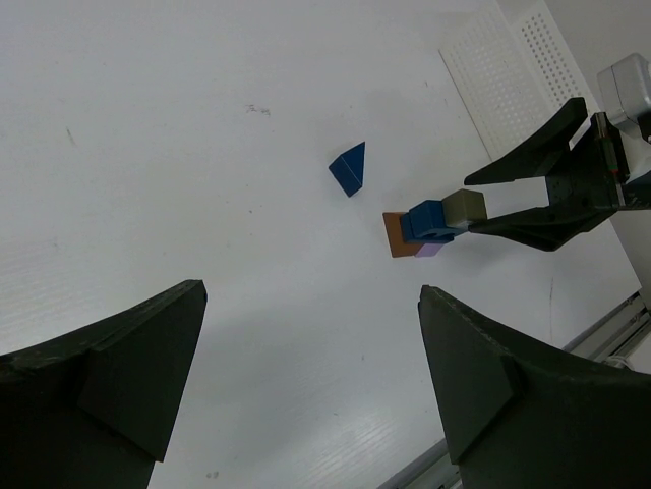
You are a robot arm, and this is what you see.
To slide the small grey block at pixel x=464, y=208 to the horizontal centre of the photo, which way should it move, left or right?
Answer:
left
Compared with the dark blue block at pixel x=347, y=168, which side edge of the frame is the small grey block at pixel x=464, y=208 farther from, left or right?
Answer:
left
